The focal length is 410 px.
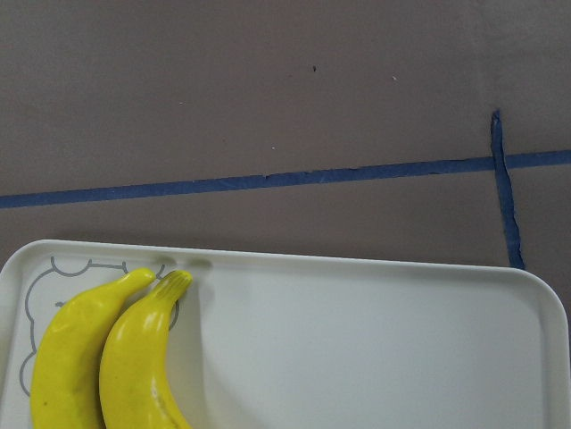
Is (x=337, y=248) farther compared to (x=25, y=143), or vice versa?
(x=25, y=143)

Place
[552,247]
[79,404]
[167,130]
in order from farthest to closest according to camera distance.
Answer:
1. [167,130]
2. [552,247]
3. [79,404]

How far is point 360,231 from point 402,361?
9.0 cm

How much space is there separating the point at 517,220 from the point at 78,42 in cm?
36.4

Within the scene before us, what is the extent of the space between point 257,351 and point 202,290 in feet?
0.18

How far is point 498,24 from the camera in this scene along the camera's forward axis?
1.022 ft

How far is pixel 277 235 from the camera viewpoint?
295 mm

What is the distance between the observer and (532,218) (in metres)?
0.28

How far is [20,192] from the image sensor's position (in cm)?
32.0

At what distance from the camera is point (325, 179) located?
0.985 ft

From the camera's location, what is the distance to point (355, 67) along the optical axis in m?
0.32

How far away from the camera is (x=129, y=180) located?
1.029 feet

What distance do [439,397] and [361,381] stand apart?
49 millimetres

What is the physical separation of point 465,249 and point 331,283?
0.307 ft

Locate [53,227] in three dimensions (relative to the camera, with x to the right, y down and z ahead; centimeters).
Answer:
(-17.5, 0.8, 31.2)

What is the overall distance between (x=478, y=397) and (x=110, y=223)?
10.97 inches

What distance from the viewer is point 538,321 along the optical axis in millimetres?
266

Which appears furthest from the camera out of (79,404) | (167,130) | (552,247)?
(167,130)

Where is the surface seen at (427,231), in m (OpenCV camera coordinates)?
(0.098, 0.010, 0.286)

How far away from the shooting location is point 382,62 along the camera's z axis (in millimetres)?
314

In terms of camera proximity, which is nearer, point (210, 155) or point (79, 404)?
point (79, 404)

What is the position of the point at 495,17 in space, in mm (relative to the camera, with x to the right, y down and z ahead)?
(159, -151, 313)
